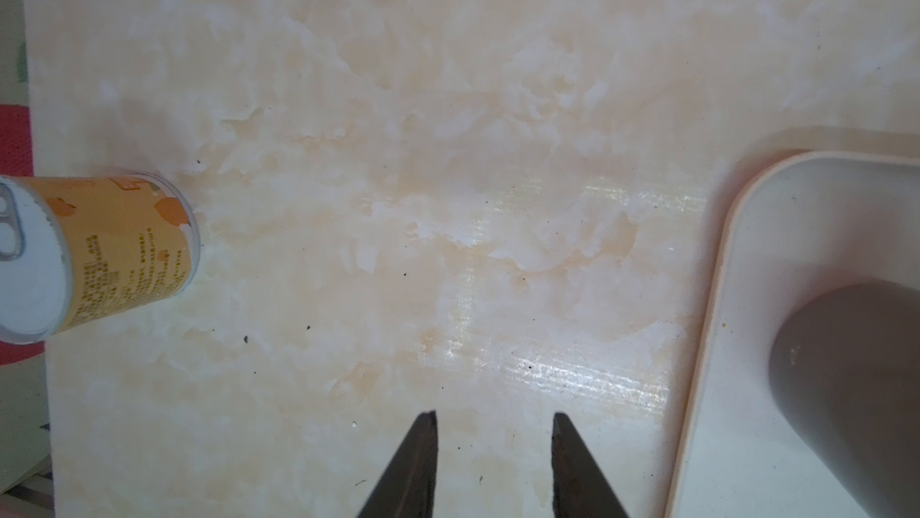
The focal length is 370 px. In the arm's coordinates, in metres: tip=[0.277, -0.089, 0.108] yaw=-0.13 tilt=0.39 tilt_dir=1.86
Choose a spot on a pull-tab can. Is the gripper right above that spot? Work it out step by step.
Pull-tab can: at (88, 249)
Spot straight below the gripper: (524, 303)
Error right in the picture: about -0.198 m
Error up in the picture: about 0.031 m
Picture right, in the arm's axes = (cos(yaw), sin(yaw)) = (cos(-0.13), sin(-0.13)) = (0.992, -0.130)
Picture up, in the arm's axes = (-sin(yaw), cos(yaw)) = (0.130, 0.992)
Move = error right * picture right + error up * picture up = -0.198 * (0.992, -0.130) + 0.031 * (0.130, 0.992) = (-0.192, 0.056) m
Goal = tip + move = (0.277, -0.089) + (-0.192, 0.056) = (0.085, -0.033) m
Length of the move = sqrt((-0.192)^2 + 0.056^2) = 0.200 m
Lined up (within 0.02 m)? 0.200 >= 0.02, so no
